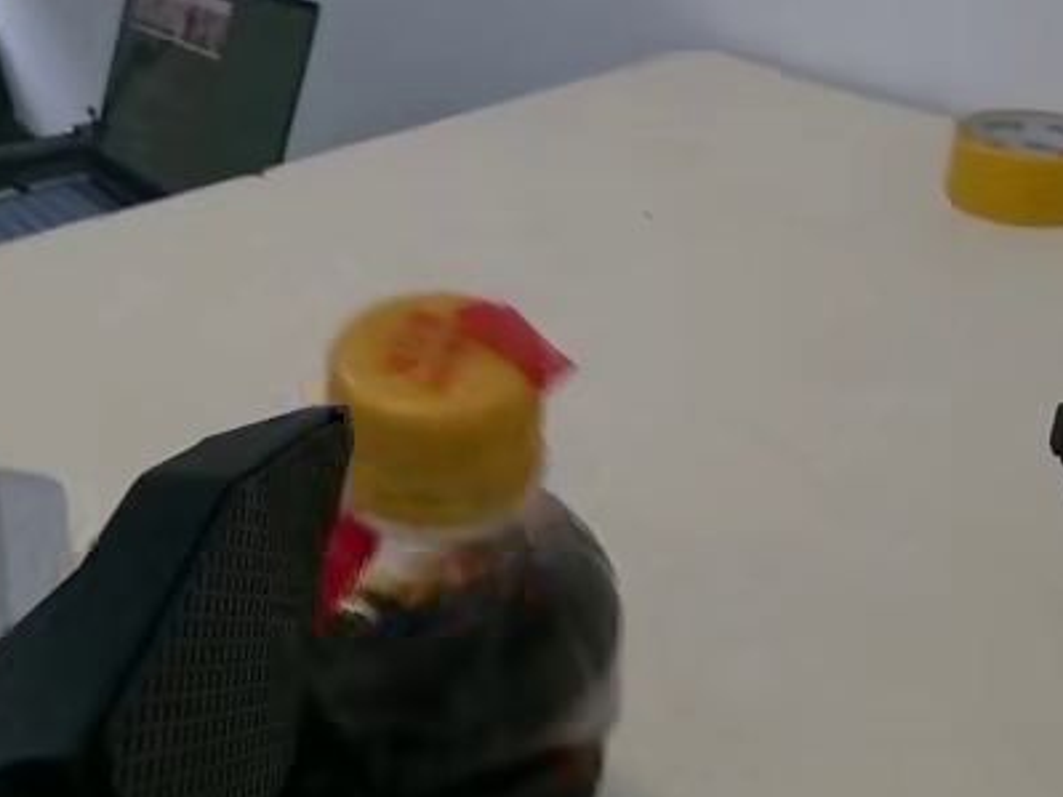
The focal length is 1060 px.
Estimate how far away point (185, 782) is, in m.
0.065
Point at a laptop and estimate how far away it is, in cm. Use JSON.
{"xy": [211, 57], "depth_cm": 88.6}
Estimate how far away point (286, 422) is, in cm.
9.5
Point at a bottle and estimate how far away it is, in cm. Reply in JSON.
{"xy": [459, 659], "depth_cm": 14.8}
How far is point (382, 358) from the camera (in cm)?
13.7
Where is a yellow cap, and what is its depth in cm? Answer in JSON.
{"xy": [446, 419], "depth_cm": 13.4}
